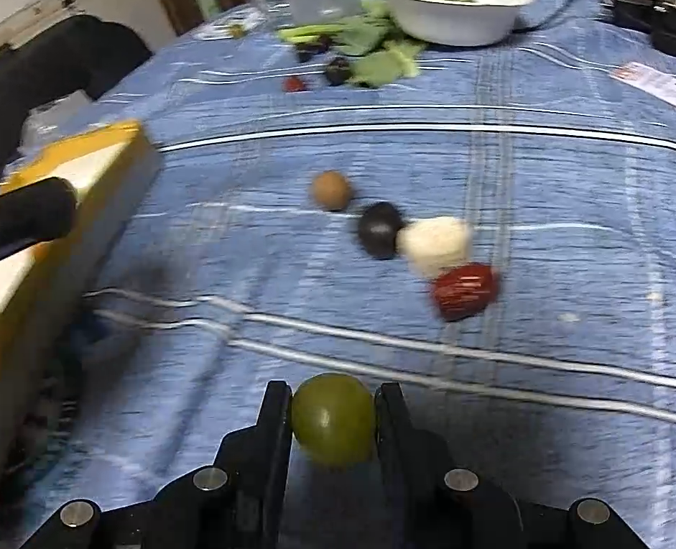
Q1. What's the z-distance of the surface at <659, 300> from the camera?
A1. About 150mm from the camera.

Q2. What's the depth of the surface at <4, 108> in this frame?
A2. Its depth is about 876mm.

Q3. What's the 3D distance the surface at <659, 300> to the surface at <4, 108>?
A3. roughly 1344mm

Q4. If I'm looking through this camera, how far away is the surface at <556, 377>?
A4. Roughly 146mm from the viewpoint.

